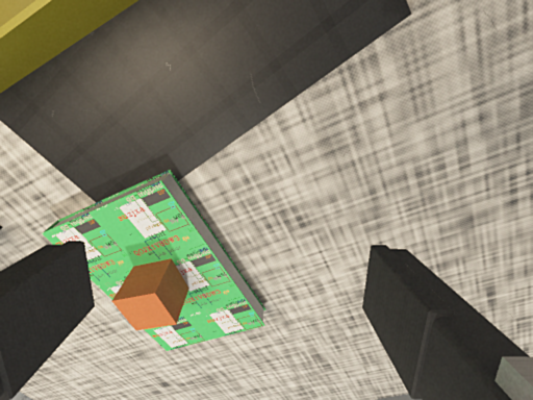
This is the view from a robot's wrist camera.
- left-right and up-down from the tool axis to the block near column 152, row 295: left 6.8 cm; down 6.9 cm
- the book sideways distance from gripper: left 7.1 cm
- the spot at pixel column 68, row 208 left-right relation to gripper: left
